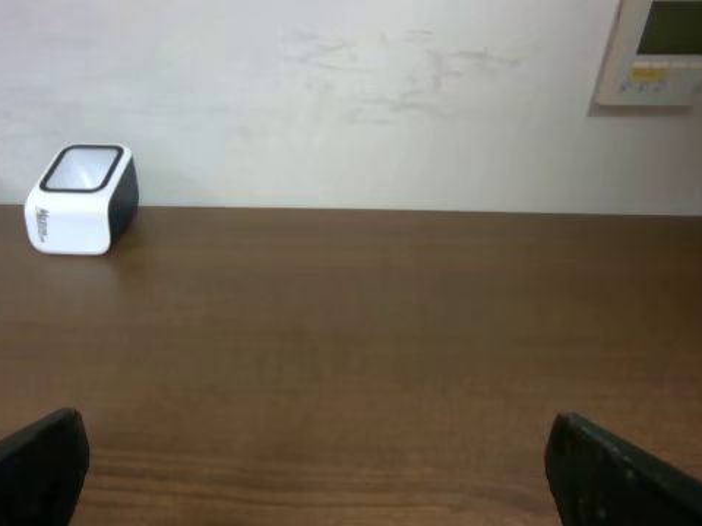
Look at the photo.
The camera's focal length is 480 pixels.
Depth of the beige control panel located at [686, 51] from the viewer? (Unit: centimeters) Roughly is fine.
55
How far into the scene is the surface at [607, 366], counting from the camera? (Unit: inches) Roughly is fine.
15
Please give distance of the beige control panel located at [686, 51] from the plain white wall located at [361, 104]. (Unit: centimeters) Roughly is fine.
36
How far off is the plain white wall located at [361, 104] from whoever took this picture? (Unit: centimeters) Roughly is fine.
57
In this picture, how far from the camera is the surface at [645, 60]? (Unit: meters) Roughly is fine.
0.56
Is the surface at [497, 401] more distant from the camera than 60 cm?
no
